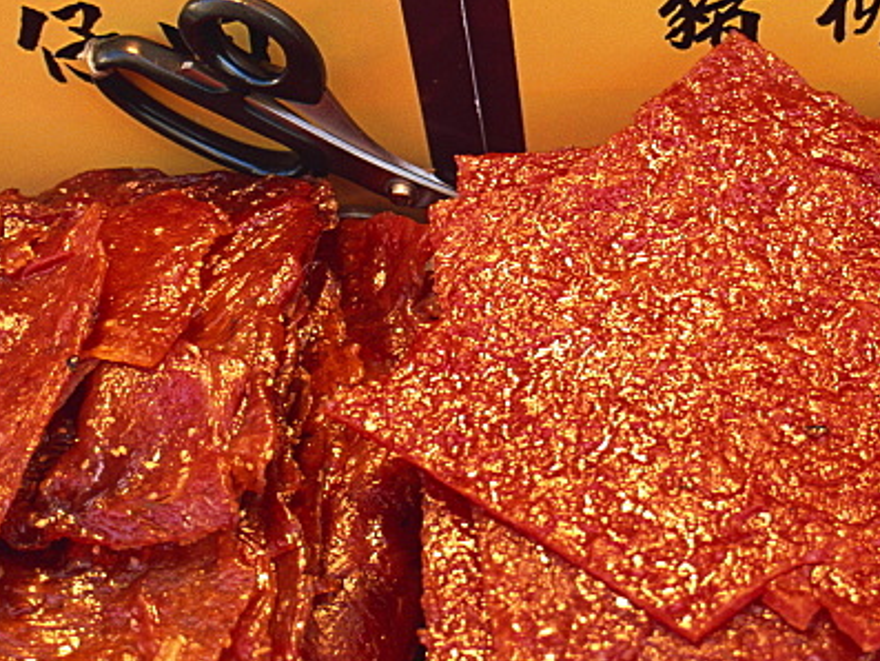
**What is the distance between the camera and the black scissor handle at pixel (x=191, y=89) (centimeters)? Leave out the unit.**
43.7

**What's the distance to the glossy pork jerky square at pixel (x=765, y=367) from the camera position (centimeters)? Leave out the unit.**
36.9

